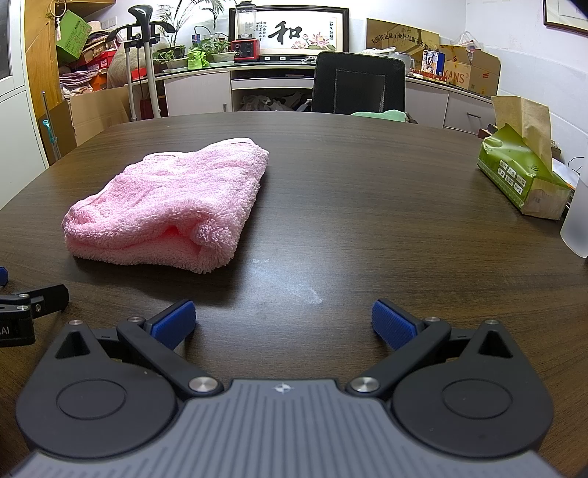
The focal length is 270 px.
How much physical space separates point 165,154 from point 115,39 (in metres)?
2.15

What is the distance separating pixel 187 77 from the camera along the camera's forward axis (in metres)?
1.28

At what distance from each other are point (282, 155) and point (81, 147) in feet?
1.50

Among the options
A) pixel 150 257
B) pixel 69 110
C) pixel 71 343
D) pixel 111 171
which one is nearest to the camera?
pixel 71 343

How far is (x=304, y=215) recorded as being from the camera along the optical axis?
0.762 ft

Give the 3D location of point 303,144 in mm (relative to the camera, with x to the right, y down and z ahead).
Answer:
(23, -136, 368)

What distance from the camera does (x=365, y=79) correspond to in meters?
1.10

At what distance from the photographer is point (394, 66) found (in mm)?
1027

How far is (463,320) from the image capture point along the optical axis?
145 millimetres

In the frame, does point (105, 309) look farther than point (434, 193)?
No

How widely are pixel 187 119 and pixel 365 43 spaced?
1733 millimetres

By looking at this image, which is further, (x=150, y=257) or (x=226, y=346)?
(x=150, y=257)

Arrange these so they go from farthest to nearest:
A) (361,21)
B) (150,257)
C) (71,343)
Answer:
(361,21), (150,257), (71,343)

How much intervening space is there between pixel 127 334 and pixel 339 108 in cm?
133.8

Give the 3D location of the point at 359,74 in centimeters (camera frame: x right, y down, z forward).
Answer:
(34.3, -79.2, 109.1)

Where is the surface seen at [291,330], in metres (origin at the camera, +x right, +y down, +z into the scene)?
(0.003, 0.049, 0.147)

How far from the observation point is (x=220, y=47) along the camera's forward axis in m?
1.32

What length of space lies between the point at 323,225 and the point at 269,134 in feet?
0.80

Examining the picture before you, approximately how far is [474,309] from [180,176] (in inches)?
10.43

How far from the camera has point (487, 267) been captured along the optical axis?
182mm

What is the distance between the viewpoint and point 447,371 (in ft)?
0.18

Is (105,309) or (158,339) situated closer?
(158,339)

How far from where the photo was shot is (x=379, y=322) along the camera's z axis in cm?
13.1
